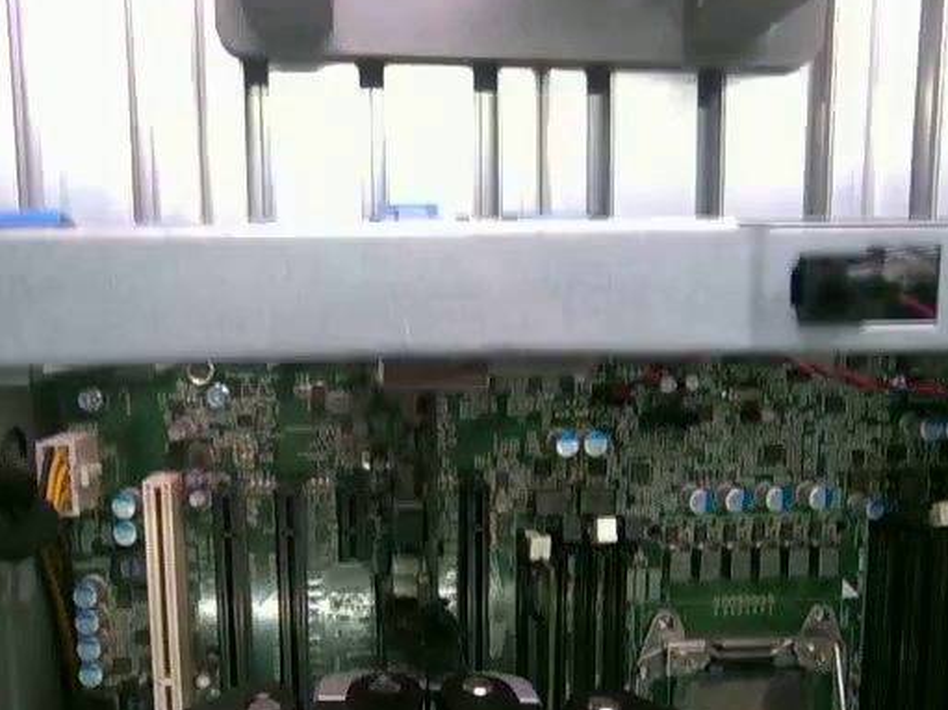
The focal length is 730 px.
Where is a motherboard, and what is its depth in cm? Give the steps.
Location: (653, 527)
Opposite edges: (76, 573), (872, 565)
Apparent size = √((872 - 76)² + (573 - 565)²) = 796 px
True size ≈ 27.6 cm
Distance = focal length · true size / apparent size = 730 · 27.6 / 796 = 25.3 cm
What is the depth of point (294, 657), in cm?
24.9
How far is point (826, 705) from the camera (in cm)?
25.7
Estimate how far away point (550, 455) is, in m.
0.247
